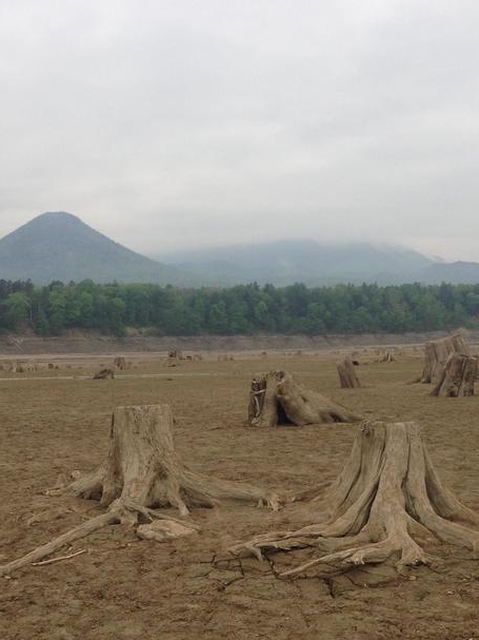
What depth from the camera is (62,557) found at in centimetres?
590

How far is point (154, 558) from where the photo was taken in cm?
590

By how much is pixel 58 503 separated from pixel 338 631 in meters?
4.33

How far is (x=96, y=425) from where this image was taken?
15592mm

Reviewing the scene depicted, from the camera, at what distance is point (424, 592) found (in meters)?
4.99

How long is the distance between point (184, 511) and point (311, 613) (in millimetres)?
2738

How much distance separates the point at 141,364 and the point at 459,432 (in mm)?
46693

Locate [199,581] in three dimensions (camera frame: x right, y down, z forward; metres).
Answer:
(-0.31, 2.07, 5.30)

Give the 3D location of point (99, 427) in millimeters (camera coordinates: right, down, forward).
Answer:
(-3128, 2412, 15206)

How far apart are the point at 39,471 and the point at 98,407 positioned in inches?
399

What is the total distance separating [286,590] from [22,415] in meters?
14.1

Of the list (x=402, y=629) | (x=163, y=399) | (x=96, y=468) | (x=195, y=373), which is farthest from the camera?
(x=195, y=373)

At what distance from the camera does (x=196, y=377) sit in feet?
113

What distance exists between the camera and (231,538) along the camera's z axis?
6363 mm

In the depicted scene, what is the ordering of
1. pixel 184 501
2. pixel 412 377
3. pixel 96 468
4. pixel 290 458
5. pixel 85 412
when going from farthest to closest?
pixel 412 377, pixel 85 412, pixel 290 458, pixel 96 468, pixel 184 501

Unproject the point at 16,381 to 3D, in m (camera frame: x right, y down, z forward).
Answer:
(-11.47, 3.17, 35.05)

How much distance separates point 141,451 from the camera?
7748 mm

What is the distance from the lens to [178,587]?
517 cm

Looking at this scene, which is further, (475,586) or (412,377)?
(412,377)

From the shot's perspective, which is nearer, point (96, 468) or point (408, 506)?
point (408, 506)

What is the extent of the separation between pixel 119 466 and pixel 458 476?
4514 mm

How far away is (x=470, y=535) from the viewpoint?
6.01 meters

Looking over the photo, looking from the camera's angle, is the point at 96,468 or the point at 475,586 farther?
the point at 96,468
